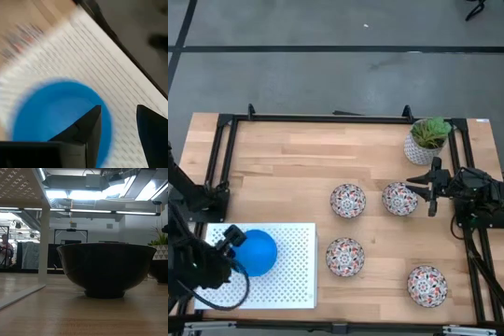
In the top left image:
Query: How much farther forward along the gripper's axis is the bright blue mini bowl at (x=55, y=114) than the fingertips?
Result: 9.2 cm
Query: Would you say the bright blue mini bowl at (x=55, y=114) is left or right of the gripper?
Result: left
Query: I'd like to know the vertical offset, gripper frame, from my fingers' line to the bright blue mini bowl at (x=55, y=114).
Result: down 5.7 cm
